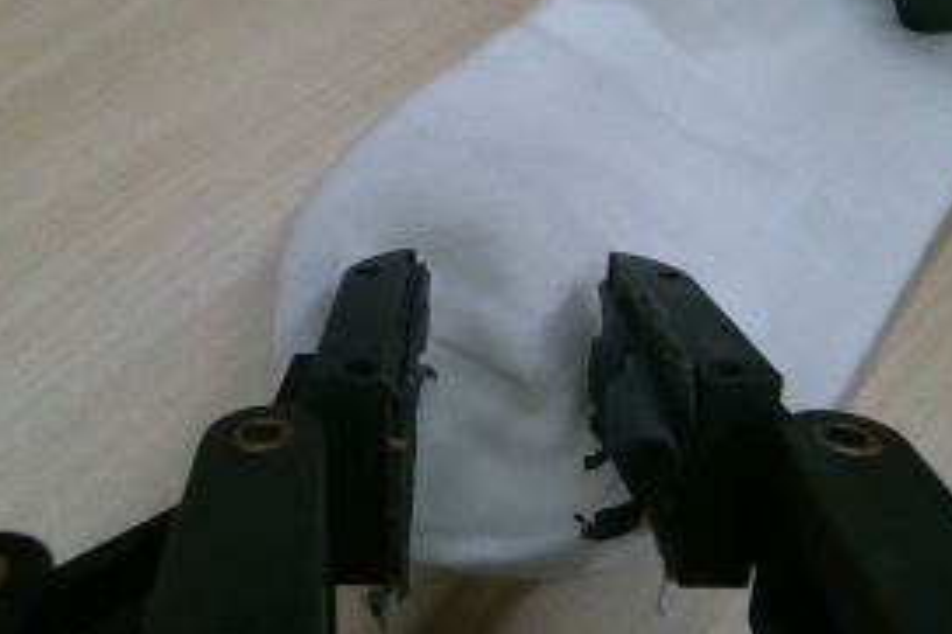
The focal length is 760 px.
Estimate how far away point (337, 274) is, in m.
0.10
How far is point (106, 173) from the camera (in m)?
0.12
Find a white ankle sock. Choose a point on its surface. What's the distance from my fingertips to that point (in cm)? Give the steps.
Where the fingertips would meet: at (513, 331), depth ≈ 11.4 cm
White ankle sock: at (708, 120), depth ≈ 13.8 cm
Forward = object depth - fingertip depth = 13.8 - 11.4 = 2.4 cm
Right of the fingertips ≈ 3.8 cm
Down from the fingertips ≈ -3.7 cm
Straight-line distance = √(forward² + right² + down²) = √(2.4² + 3.8² + (-3.7)²) = 5.8 cm
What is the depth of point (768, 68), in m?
0.15
